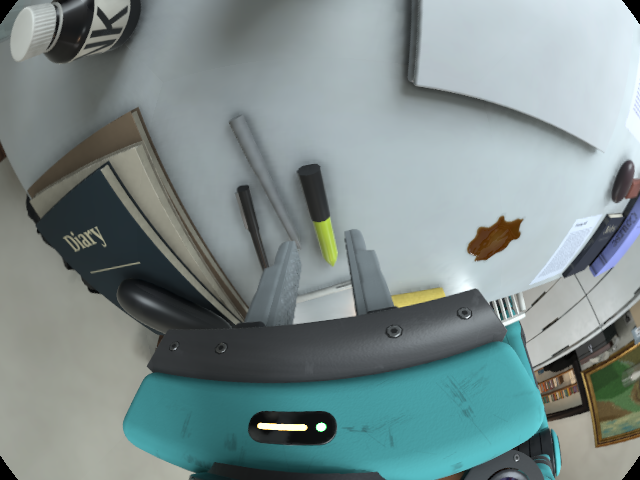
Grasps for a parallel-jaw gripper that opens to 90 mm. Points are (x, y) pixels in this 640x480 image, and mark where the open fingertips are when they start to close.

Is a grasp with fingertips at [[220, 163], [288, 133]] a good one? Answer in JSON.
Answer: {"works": true}

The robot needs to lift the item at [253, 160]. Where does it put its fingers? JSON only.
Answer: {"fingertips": [[264, 204], [292, 197]]}

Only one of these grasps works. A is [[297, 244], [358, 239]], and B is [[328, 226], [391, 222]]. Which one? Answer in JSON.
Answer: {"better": "A", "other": "finger_hits_object"}

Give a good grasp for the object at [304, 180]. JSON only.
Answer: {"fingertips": [[303, 225], [343, 218]]}

